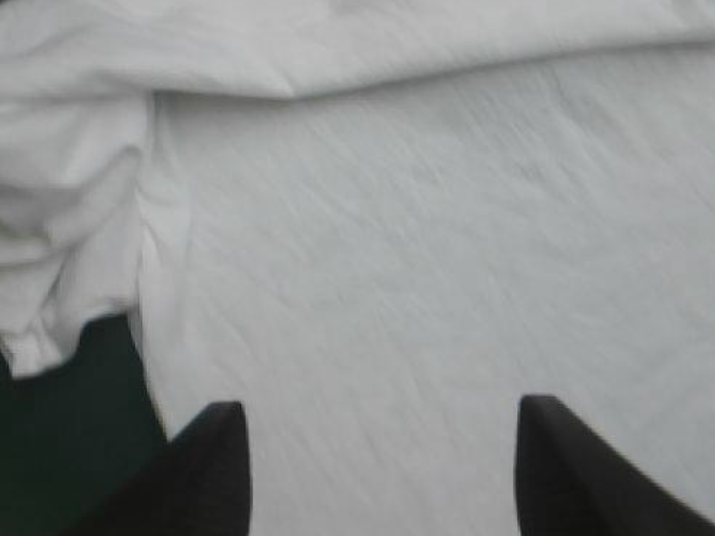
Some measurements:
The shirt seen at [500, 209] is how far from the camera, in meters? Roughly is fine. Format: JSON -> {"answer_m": 0.36}
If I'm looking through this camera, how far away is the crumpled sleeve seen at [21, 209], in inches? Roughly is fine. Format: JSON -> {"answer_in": 13}
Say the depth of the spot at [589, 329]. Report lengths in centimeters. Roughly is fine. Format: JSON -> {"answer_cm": 35}
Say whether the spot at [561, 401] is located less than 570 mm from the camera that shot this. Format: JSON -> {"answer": true}
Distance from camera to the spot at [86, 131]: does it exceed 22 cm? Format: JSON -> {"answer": true}
